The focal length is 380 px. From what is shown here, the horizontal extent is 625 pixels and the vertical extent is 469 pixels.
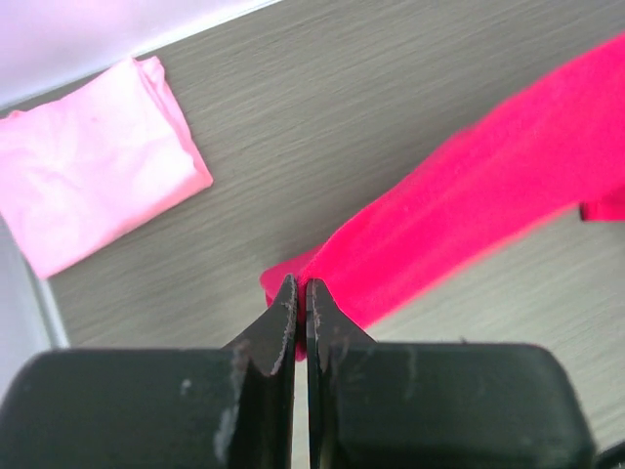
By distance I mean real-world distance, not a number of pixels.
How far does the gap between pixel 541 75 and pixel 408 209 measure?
42.7 cm

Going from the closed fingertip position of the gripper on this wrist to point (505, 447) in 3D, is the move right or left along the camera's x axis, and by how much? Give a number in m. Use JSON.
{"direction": "right", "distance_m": 0.018}

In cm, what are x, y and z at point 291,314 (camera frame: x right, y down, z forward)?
(-0.6, 2.1, 10.5)

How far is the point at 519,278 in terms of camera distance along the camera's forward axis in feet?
1.567

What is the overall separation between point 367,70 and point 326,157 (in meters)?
0.140

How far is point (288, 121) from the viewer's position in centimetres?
51.4

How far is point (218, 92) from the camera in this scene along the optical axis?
522 millimetres

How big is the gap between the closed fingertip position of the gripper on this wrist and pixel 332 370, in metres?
0.109

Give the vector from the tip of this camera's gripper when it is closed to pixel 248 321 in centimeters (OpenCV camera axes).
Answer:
(-7.6, 8.6, 32.0)

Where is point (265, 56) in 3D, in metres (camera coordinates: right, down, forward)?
(-0.067, -0.251, 0.531)

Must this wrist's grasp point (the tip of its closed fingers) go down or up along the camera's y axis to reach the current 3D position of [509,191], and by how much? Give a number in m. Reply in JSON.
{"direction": "up", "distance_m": 0.051}

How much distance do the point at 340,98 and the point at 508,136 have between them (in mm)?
303

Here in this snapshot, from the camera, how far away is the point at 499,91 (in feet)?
1.713

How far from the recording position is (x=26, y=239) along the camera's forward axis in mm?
452

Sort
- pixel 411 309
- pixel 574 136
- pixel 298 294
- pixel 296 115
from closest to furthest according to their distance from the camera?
pixel 298 294 < pixel 574 136 < pixel 411 309 < pixel 296 115

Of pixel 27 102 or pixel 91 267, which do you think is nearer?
pixel 91 267

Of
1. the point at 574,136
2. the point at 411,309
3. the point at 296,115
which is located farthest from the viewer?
the point at 296,115

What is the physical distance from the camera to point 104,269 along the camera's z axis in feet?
1.574

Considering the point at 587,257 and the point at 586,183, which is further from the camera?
the point at 587,257

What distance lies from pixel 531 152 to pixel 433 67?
317mm

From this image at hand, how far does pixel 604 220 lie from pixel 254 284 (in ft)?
1.497

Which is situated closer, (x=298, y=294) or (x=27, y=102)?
(x=298, y=294)

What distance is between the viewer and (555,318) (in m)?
0.470

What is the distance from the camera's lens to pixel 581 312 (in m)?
0.471

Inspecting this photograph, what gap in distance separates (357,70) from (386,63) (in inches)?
1.63

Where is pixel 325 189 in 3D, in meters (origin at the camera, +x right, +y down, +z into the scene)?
(0.016, -0.062, 0.498)

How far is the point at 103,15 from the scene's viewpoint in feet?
1.558
